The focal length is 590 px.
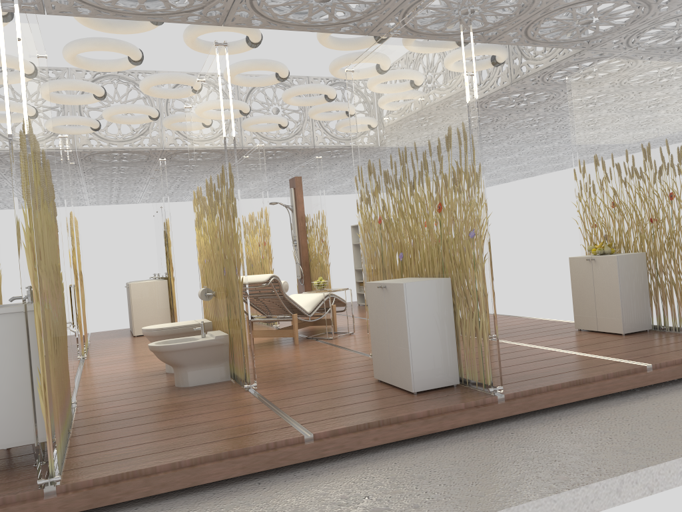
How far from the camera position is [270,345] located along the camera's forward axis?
6701 mm

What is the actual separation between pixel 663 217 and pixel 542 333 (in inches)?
60.1

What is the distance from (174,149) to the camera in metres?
9.16

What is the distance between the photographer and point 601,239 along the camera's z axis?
593cm

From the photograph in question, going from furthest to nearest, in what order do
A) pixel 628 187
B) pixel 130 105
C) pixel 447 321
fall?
pixel 130 105 → pixel 628 187 → pixel 447 321

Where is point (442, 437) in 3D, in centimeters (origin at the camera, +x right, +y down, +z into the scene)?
(59, 106, 345)

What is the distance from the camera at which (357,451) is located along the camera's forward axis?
3330 mm

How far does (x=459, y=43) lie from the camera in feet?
12.0

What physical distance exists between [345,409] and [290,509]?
1.04 meters

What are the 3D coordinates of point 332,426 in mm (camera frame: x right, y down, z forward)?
(-50, 945, 3280)

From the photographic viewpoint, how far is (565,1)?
15.4ft

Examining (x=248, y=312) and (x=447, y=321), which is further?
(x=248, y=312)

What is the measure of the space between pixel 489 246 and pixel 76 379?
408 centimetres

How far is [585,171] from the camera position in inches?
239

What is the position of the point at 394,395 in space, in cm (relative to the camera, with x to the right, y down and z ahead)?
(35, 91, 385)

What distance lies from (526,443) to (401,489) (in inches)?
34.4

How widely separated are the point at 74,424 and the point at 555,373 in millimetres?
3230

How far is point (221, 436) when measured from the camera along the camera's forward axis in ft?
10.7

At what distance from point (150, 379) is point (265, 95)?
5.89 metres

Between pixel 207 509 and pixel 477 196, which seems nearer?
pixel 207 509

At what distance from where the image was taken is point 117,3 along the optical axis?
13.4ft

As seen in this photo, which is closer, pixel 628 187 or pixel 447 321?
pixel 447 321

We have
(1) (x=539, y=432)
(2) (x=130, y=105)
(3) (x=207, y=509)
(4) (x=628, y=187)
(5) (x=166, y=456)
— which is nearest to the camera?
(3) (x=207, y=509)
